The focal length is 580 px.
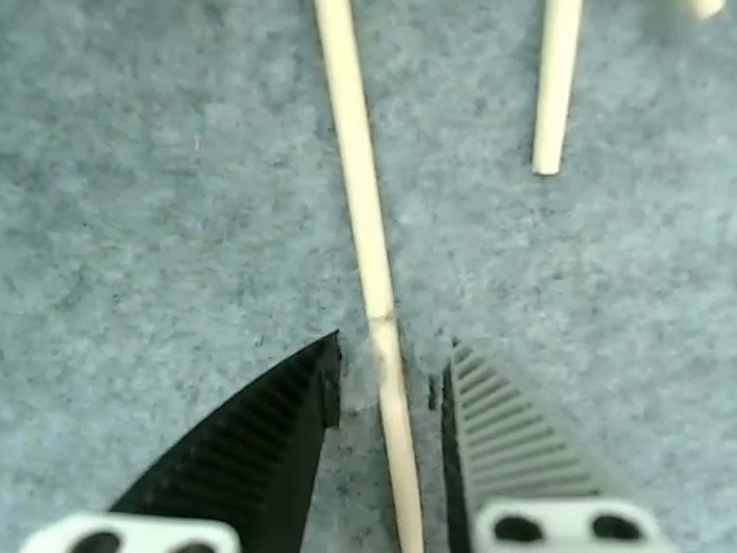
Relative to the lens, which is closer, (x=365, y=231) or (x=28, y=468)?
(x=365, y=231)

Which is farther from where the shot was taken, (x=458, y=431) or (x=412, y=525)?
(x=412, y=525)

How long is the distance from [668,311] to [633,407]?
0.026 metres

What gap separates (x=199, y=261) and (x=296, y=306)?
2.5 cm

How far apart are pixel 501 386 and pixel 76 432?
0.356 feet

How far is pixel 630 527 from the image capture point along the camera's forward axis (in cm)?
7.6

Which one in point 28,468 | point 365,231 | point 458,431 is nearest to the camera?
point 458,431

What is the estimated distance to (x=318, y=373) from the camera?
0.119 meters

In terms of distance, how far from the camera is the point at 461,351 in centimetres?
12.2

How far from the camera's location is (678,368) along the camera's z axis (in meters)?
0.140

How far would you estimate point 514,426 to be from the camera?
0.327ft

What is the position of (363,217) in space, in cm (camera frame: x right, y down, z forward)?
(-0.1, -1.3, 13.2)

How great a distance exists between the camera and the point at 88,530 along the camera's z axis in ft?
0.246

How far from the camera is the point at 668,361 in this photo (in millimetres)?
140

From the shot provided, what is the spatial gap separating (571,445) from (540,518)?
20 millimetres

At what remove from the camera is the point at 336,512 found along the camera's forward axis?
0.510 ft

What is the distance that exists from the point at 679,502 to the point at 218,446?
11.9cm

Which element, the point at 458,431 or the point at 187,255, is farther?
the point at 187,255

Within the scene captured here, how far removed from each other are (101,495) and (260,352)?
0.059 meters

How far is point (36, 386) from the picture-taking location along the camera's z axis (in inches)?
5.78

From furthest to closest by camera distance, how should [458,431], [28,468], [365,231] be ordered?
[28,468], [365,231], [458,431]

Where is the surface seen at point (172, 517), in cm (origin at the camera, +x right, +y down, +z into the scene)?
(-2.7, 3.4, 8.2)

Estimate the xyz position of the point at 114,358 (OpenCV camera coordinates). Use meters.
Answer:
(-0.062, 0.020, 0.144)
